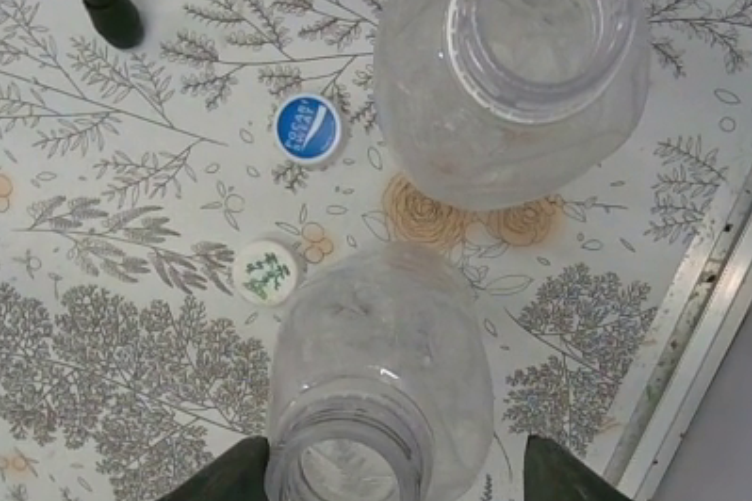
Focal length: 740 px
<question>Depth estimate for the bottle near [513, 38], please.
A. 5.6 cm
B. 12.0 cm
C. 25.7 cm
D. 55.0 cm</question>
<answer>B. 12.0 cm</answer>
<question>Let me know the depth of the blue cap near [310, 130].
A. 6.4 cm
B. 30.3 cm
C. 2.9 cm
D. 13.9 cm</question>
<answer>B. 30.3 cm</answer>
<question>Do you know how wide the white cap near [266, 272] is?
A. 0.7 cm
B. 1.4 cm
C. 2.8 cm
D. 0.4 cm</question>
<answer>C. 2.8 cm</answer>
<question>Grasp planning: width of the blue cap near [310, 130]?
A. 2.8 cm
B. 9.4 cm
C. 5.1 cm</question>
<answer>A. 2.8 cm</answer>
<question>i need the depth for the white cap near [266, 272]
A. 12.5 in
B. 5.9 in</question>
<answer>A. 12.5 in</answer>
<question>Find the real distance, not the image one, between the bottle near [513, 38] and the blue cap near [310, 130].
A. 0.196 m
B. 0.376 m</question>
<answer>A. 0.196 m</answer>
